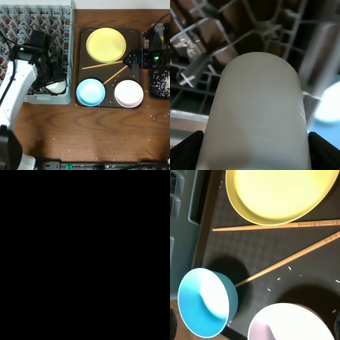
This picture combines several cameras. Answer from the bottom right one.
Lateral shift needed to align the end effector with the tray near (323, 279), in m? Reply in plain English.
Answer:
The TCP must translate sideways to align with the tray near (323, 279), by 0.10 m right.
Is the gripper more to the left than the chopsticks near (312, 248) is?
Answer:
Yes
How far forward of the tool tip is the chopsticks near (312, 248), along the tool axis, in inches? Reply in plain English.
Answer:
In the gripper's forward direction, the gap from the tips to the chopsticks near (312, 248) measures 6 in.
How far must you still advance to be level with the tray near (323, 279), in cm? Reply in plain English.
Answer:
The forward distance from the fingertips along the tool axis to the tray near (323, 279) is 14 cm.
